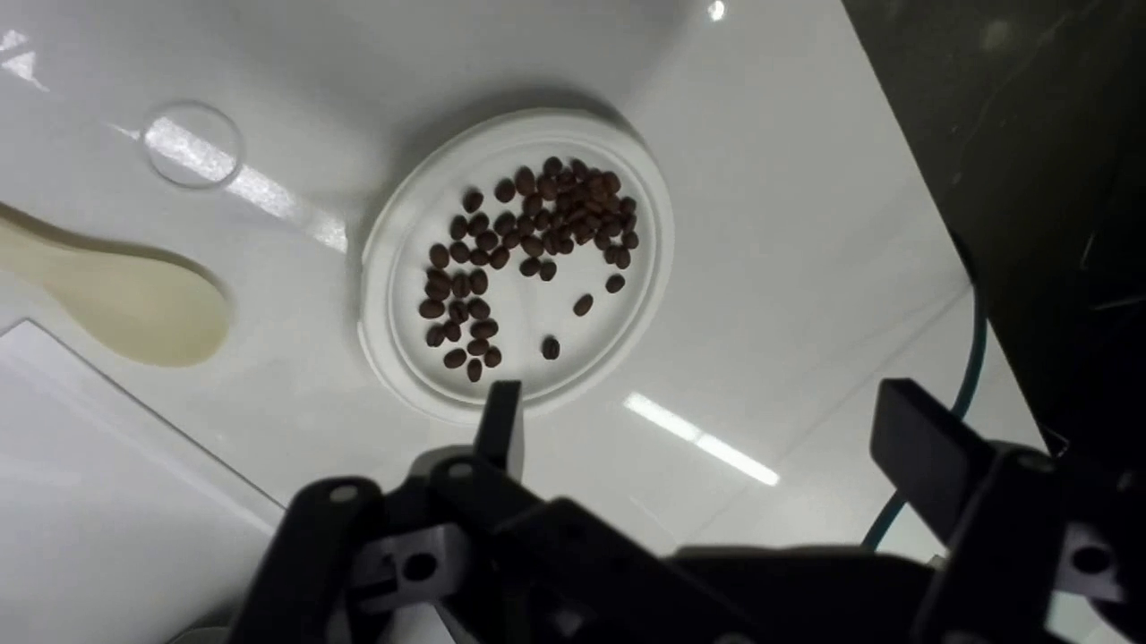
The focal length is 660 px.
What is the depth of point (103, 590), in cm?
27.2
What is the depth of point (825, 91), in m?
0.332
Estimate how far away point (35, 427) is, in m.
0.228
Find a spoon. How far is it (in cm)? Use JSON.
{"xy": [152, 303], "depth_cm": 22.2}
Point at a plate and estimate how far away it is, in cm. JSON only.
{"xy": [381, 295], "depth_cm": 25.4}
